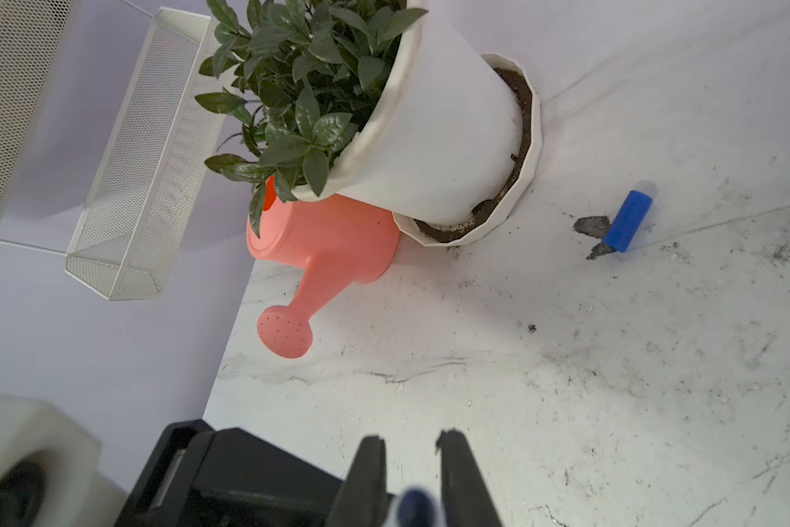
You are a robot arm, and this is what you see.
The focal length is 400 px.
Give the lateral move that would center the gripper on the blue pen cap at (632, 212). Give it in cm.
right by 13.0 centimeters
Compute the x-y correction (end-effector frame, no approach) needed to point the gripper at the plant pot at (422, 163). Give it in cm.
right by 0.6 centimeters, up by 0.7 centimeters
Where does the pink watering can sit laterally compared with the fingertips? Give it in cm.
left by 6.8 centimeters
The potted plant, relative to the gripper: left side or right side?
left
In the robot's wrist image, does the tool tip move up or down to aim at the potted plant?
up
